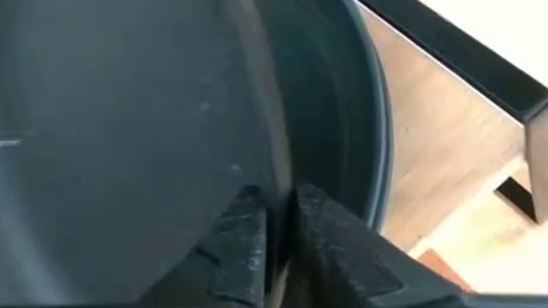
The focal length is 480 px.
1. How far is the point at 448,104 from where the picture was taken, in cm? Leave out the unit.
17
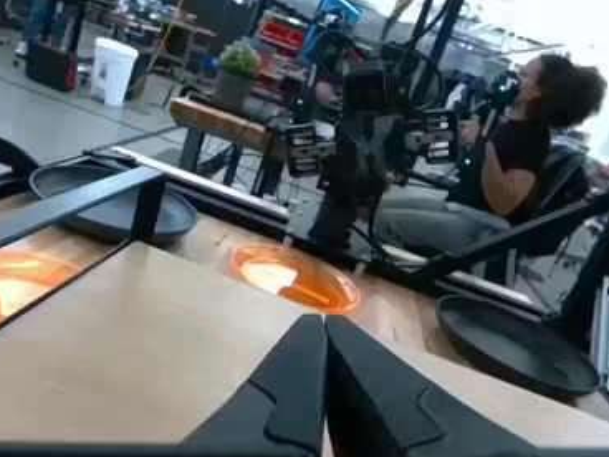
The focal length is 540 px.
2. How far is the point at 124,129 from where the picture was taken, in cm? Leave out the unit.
383
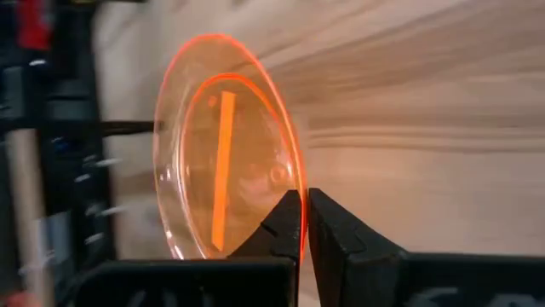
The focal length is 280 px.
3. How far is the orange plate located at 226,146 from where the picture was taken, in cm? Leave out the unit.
16
